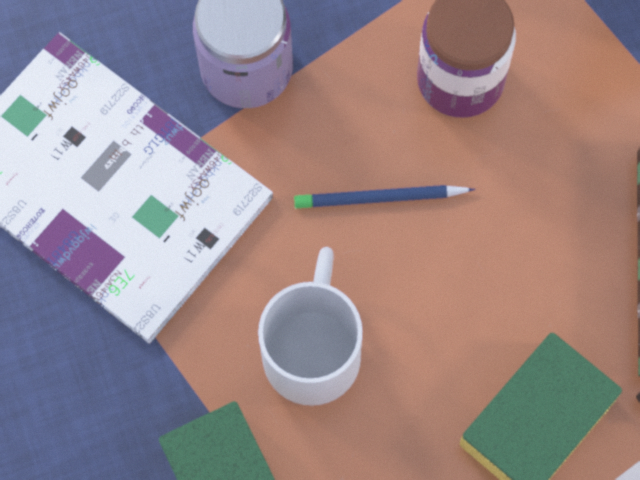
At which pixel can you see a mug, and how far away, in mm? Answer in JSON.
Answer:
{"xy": [311, 339], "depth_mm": 1275}

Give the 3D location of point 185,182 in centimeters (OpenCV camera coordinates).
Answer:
(-10.4, -4.4, 130.4)

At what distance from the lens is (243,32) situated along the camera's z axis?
1250 millimetres

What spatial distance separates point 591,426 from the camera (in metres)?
1.22

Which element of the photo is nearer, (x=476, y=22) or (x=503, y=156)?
(x=476, y=22)

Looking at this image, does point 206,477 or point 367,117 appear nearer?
point 206,477

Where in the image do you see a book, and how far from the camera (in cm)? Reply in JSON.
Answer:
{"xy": [115, 188], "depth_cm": 130.3}

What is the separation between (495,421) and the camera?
1.22 metres

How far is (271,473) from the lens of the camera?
3.970ft

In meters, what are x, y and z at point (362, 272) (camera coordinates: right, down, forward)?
(0.033, 0.025, 1.295)

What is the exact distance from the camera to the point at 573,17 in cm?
135.8

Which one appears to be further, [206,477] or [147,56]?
[147,56]

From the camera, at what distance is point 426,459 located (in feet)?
4.10

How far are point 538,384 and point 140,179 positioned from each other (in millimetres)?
343

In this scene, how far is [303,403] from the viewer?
1260mm

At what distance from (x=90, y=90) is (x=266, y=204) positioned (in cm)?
16.7

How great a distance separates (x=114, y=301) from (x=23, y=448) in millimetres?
128

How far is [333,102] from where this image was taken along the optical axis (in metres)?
1.34

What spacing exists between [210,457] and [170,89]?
30.7cm
